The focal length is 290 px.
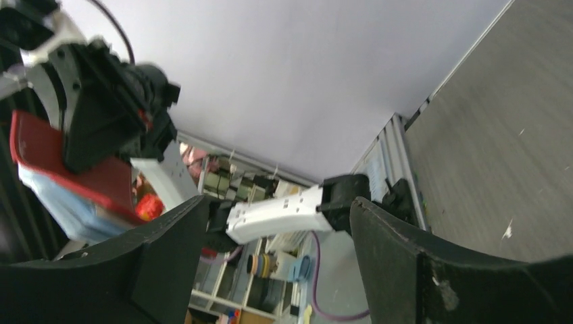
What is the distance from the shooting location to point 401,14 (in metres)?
0.556

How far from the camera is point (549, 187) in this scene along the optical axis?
0.286 meters

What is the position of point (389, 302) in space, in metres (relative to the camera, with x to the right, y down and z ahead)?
(0.035, 0.045, 0.095)

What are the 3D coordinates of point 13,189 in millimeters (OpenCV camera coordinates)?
(-2481, 219, 2665)

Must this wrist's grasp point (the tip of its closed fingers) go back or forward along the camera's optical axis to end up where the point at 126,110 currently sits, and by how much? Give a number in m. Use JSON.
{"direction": "forward", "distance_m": 0.129}

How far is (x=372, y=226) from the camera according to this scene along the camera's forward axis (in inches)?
4.36

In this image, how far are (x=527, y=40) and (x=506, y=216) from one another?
9.67 inches

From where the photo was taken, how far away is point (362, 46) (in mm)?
607

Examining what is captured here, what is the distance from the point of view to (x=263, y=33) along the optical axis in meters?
0.617

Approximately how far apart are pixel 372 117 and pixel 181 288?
679 mm

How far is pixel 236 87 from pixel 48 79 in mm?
481

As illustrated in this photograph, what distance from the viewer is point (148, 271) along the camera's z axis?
8.4 centimetres

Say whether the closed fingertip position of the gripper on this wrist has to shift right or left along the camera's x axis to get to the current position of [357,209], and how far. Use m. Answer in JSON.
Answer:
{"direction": "right", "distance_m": 0.037}

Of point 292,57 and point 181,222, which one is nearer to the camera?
point 181,222

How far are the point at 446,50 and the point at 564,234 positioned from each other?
0.448m

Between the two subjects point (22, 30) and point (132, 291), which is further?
point (22, 30)

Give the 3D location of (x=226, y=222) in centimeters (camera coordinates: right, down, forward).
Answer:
(-10.4, 10.5, 54.2)

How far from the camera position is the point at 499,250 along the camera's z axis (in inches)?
12.30

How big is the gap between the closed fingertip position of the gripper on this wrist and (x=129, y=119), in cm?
20.8

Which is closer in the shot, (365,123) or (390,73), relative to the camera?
(390,73)

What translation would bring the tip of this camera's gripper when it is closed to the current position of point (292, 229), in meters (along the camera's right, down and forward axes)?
(0.019, 0.090, 0.347)

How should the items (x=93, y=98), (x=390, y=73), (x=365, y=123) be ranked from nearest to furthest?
1. (x=93, y=98)
2. (x=390, y=73)
3. (x=365, y=123)

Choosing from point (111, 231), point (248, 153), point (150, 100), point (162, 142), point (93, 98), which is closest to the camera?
point (111, 231)

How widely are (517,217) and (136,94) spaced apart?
16.36 inches

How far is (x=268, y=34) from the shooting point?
2.025ft

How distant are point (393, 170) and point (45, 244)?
13.557ft

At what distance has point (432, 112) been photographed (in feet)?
1.775
